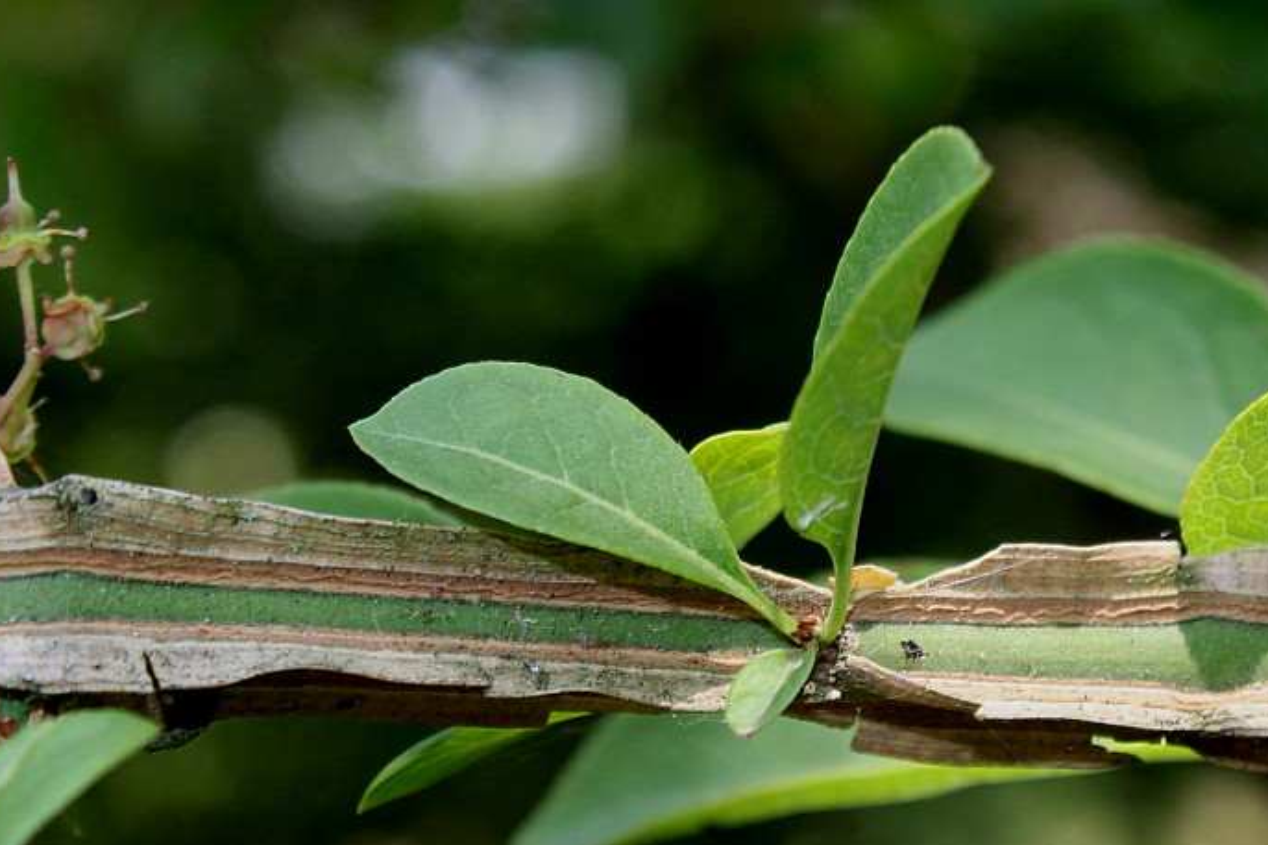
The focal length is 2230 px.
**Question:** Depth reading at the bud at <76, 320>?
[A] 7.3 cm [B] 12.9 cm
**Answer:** [B]

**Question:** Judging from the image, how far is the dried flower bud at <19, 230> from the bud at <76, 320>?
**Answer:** 0.6 cm

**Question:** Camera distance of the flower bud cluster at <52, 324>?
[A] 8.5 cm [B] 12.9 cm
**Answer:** [B]

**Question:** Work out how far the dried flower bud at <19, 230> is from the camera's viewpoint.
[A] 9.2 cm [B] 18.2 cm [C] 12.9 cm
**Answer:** [C]

